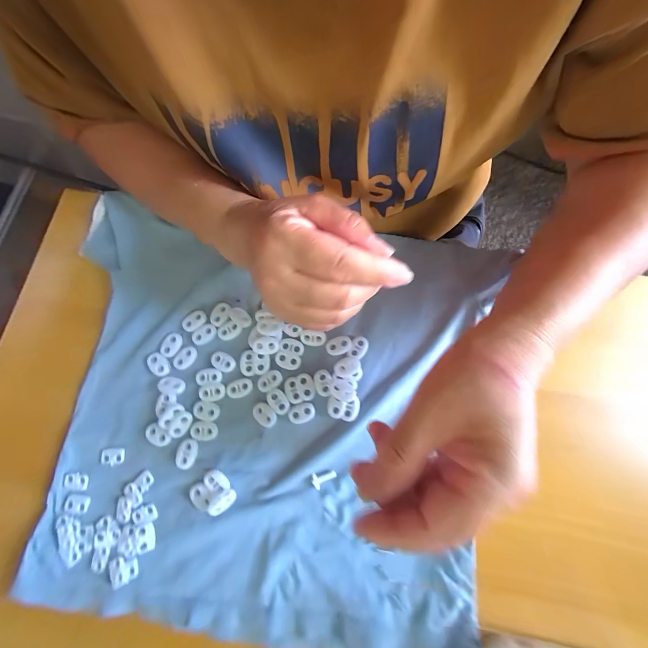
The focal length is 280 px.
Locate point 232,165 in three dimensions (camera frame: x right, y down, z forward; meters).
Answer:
(-0.063, -0.109, 0.193)

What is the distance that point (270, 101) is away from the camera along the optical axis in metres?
0.17

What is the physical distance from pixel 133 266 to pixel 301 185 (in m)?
0.18

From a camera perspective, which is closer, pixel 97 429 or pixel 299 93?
pixel 299 93

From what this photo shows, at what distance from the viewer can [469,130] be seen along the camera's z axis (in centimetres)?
17.4

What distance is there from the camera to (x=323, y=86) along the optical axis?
162 mm

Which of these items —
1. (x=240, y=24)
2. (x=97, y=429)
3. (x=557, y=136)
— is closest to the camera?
(x=240, y=24)

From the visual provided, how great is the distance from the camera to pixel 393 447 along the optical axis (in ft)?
0.46

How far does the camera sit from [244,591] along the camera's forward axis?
0.689ft

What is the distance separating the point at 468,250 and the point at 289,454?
244 mm

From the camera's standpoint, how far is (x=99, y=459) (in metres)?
0.23

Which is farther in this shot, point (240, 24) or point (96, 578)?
point (96, 578)

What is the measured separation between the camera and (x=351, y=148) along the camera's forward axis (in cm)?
18.8

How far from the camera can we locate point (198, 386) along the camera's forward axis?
0.24 m

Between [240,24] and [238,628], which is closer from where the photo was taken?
[240,24]

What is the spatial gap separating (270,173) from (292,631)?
33.2 centimetres

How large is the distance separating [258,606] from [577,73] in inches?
16.10

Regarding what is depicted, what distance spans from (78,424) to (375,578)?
27.2 cm

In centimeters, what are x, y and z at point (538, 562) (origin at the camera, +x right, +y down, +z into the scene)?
(21.1, 23.4, 27.4)

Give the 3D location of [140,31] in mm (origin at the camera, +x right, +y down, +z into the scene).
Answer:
(-93, -149, 142)

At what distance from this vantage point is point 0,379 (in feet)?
0.88

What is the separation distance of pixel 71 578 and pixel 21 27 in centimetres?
37.7

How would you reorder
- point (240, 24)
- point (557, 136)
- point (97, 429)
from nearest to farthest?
point (240, 24) < point (557, 136) < point (97, 429)
